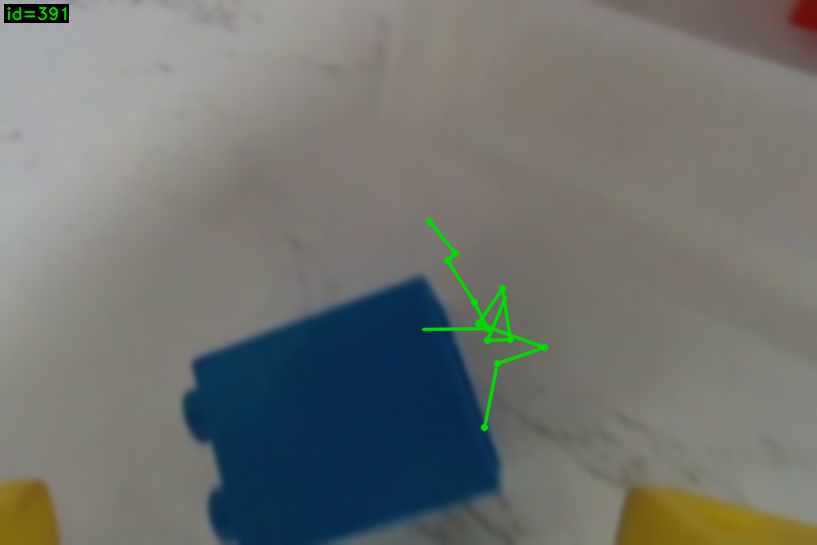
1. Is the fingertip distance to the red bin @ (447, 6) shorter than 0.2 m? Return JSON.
{"estimate": true}
